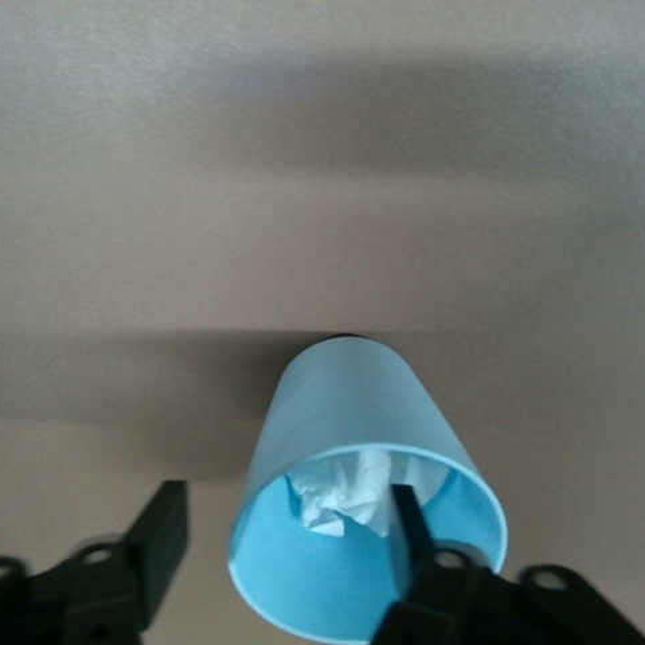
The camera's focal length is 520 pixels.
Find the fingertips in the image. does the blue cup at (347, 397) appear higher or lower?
Higher.

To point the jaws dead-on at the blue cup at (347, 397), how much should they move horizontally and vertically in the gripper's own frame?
1.8 cm right, 4.2 cm up.

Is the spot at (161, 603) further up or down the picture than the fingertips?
Down.

